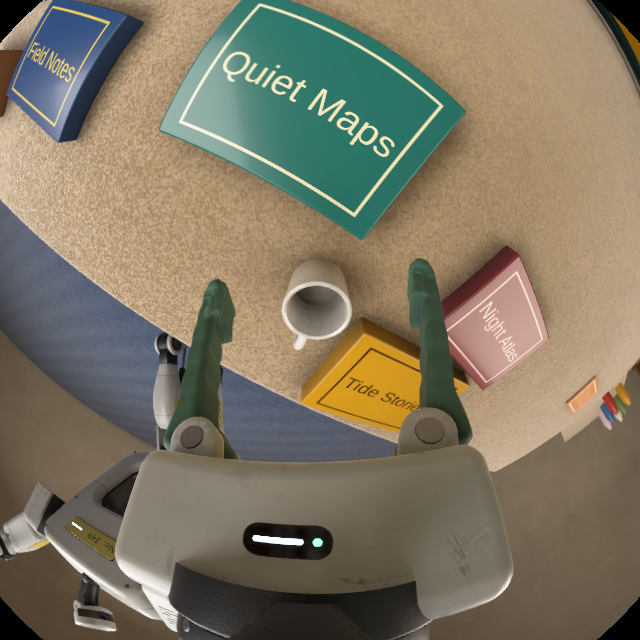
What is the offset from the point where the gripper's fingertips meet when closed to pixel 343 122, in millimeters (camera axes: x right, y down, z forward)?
(20, -131, -18)

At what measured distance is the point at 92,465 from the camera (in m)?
1.988

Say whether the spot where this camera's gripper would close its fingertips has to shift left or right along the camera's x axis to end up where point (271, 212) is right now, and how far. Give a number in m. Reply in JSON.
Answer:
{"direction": "left", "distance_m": 0.048}

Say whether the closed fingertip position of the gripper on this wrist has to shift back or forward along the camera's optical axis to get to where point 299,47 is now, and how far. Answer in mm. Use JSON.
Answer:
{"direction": "back", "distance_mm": 59}

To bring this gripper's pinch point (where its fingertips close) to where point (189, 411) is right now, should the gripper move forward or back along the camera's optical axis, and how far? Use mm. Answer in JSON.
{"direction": "back", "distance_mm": 91}

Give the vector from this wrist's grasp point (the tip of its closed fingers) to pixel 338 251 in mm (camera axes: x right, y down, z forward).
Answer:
(21, -50, 90)

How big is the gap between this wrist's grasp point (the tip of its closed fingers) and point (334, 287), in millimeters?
50

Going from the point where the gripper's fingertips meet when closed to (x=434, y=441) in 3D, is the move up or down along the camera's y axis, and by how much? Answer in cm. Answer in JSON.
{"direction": "down", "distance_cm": 5.8}

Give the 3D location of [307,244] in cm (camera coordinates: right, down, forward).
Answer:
(-1.3, -8.0, 26.1)

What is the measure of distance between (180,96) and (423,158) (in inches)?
8.47

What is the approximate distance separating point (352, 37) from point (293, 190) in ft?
0.486

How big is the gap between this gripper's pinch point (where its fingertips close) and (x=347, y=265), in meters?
0.111

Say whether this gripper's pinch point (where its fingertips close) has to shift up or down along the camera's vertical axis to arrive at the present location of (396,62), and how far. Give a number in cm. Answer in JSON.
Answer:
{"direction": "up", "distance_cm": 18.0}

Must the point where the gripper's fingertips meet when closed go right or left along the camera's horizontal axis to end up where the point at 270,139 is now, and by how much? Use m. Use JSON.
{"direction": "left", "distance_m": 0.038}

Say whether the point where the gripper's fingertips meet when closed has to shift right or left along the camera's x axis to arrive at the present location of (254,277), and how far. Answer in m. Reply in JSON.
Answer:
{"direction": "left", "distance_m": 0.074}

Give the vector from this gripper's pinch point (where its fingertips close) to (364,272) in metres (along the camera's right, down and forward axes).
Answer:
(0.052, -0.030, 0.104)

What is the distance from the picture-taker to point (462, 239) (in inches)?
9.82

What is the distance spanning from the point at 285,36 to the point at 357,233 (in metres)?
0.190

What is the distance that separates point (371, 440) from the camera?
232.1cm

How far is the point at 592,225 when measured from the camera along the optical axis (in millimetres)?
207
